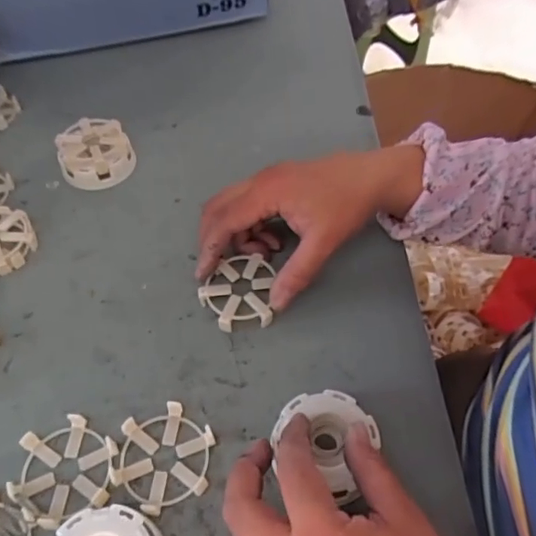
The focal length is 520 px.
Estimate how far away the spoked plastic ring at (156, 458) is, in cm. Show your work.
Endpoints: (167, 401), (166, 506)
Physical span ≈ 6.6 cm
Span in pixels = sqrt((167 - 166)^2 + (506 - 401)^2) = 105 px
Depth = focal length * physical span / span in pixels = 520 * 6.6 / 105 = 32.7 cm
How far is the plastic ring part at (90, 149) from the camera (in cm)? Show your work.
Endpoints: (57, 155), (136, 155)
Physical span ≈ 7.3 cm
Span in pixels = 136 - 57 = 79 px
Depth = focal length * physical span / span in pixels = 520 * 7.3 / 79 = 48.1 cm
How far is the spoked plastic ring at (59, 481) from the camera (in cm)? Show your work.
Endpoints: (0, 533), (116, 444)
Physical span ≈ 9.1 cm
Span in pixels = sqrt((116 - 0)^2 + (533 - 444)^2) = 146 px
Depth = focal length * physical span / span in pixels = 520 * 9.1 / 146 = 32.4 cm
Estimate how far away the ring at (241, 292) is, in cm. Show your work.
Endpoints: (231, 257), (231, 332)
Physical span ≈ 5.6 cm
Span in pixels = 332 - 257 = 75 px
Depth = focal length * physical span / span in pixels = 520 * 5.6 / 75 = 38.8 cm
